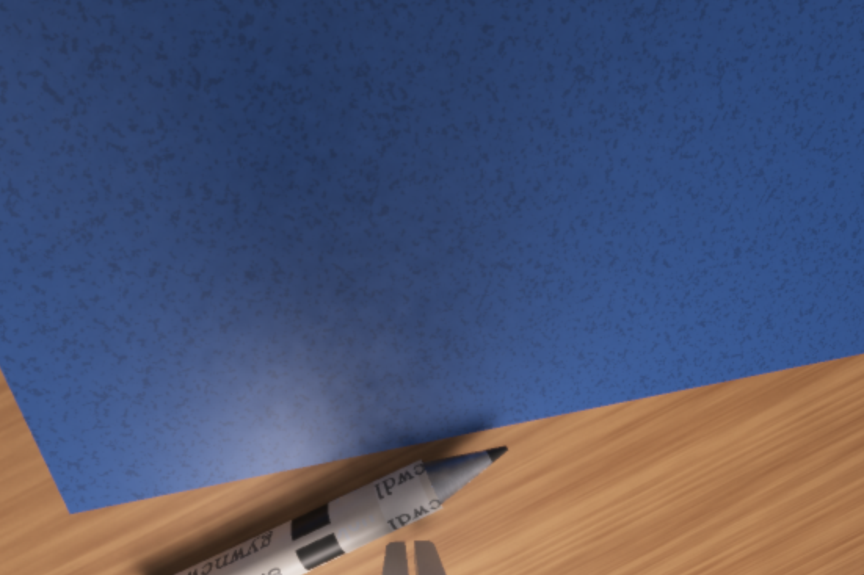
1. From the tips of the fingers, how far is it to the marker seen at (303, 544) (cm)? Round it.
3cm
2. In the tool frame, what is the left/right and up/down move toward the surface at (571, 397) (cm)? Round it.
5cm to the right, then 4cm up
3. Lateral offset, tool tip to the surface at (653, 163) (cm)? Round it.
6cm to the right
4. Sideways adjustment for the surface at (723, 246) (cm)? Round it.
8cm to the right
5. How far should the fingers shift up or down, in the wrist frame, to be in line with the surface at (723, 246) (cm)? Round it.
8cm up
